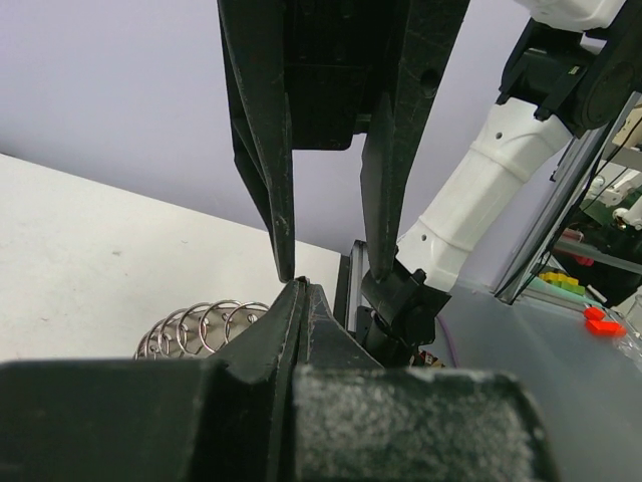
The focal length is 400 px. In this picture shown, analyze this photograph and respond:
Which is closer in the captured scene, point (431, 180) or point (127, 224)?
point (127, 224)

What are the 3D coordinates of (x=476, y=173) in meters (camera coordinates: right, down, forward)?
(0.153, -0.070, 0.381)

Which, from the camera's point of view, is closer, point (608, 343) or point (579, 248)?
point (608, 343)

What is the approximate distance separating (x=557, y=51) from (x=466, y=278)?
483 mm

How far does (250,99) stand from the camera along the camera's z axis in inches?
5.47

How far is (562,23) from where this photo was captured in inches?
12.54

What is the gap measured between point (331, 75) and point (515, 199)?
609mm

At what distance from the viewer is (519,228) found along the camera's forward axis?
27.45 inches

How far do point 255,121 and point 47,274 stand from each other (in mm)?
467

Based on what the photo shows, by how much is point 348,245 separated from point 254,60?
647 mm

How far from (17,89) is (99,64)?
0.574 feet

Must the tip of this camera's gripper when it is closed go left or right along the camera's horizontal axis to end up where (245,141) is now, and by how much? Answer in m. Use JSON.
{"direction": "left", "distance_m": 0.028}

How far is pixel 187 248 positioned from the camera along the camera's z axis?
1.990ft

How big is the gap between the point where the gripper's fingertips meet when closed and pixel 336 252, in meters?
0.634

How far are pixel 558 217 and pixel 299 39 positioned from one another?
0.640 meters

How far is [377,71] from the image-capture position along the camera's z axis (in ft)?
0.552

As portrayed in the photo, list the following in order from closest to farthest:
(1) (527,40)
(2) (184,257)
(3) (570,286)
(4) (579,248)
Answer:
(1) (527,40)
(2) (184,257)
(3) (570,286)
(4) (579,248)

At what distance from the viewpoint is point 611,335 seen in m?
0.722

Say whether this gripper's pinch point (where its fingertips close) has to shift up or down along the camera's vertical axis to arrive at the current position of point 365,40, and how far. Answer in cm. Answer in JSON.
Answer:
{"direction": "up", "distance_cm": 9.9}

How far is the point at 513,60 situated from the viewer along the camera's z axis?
1.209ft

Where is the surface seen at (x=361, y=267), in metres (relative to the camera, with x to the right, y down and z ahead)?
(0.075, 0.039, 0.698)

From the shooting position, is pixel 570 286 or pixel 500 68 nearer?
pixel 500 68

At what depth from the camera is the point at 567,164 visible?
62.0 cm

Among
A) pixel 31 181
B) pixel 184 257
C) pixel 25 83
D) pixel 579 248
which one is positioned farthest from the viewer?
pixel 579 248

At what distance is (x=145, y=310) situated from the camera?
1.556ft

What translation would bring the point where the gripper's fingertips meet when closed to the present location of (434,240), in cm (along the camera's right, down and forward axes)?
(12.3, -2.2, 25.1)

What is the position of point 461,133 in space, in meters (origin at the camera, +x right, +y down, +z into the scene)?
(0.236, -0.185, 0.648)
